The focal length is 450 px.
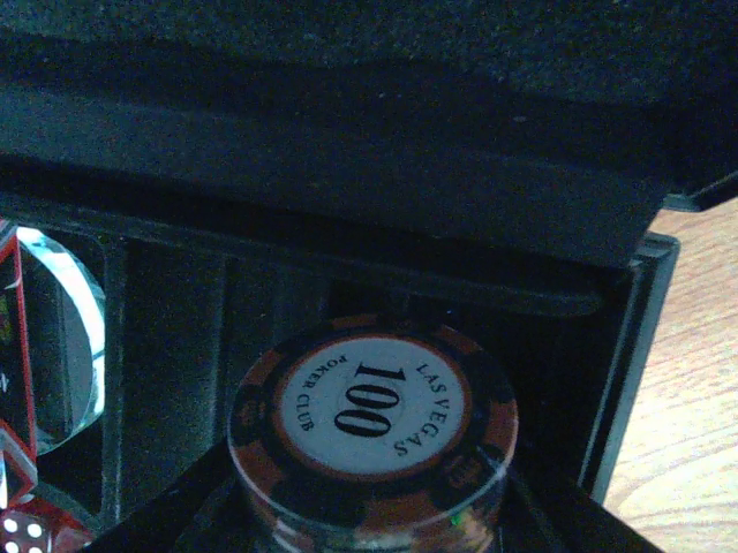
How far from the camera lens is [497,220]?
6.4 cm

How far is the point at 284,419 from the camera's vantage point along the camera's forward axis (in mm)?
70

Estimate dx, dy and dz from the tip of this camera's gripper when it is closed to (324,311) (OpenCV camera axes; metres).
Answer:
(-0.011, -0.026, 0.002)

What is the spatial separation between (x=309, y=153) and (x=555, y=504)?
5.9 centimetres

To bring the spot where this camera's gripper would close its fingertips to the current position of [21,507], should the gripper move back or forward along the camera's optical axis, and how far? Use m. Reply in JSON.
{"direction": "forward", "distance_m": 0.018}

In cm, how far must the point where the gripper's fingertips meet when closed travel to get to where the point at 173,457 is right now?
5.3

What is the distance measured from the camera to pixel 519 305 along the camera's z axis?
6.3 centimetres

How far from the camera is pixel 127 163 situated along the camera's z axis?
0.227 ft

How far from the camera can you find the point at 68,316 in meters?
0.11

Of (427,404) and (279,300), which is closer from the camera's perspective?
(427,404)

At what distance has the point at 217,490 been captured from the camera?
67mm

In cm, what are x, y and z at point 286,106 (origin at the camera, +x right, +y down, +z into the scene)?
(-1.2, -2.3, 6.2)

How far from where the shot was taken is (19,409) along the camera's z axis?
0.354 ft

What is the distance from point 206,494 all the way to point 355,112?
5.8 cm

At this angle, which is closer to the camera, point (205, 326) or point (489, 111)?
point (489, 111)

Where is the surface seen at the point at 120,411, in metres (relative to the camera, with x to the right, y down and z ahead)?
(-0.054, 0.030, 0.098)

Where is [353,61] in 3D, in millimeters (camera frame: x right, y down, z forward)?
(-2, -29, 61)

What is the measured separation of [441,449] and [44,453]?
0.11 m

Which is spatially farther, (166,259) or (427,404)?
(166,259)

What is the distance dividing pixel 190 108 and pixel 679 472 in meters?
0.13

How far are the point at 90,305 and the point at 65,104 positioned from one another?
0.06 meters

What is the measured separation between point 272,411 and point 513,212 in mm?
47

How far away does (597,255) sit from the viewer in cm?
6.5

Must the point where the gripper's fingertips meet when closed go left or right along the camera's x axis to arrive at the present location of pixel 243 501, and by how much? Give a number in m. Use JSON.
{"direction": "left", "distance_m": 0.022}

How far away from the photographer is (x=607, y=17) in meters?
0.05
